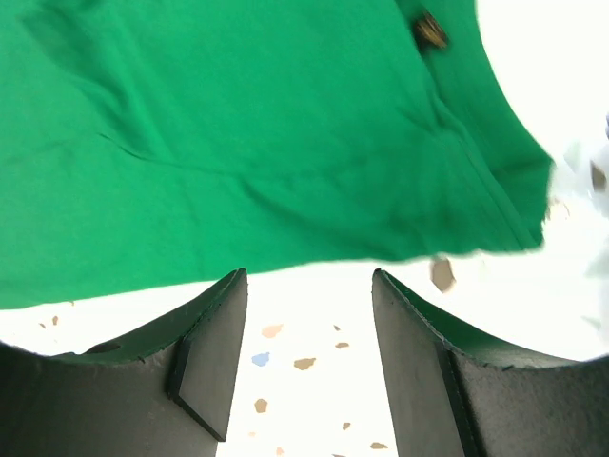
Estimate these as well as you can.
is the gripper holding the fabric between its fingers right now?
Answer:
no, the gripper's fingers are open with nothing held between them.
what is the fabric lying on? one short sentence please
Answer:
the fabric is lying on a white surface with brownish speckles.
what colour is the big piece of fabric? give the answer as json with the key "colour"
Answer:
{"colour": "green"}
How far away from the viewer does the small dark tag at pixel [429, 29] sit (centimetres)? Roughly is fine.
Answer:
16 centimeters.
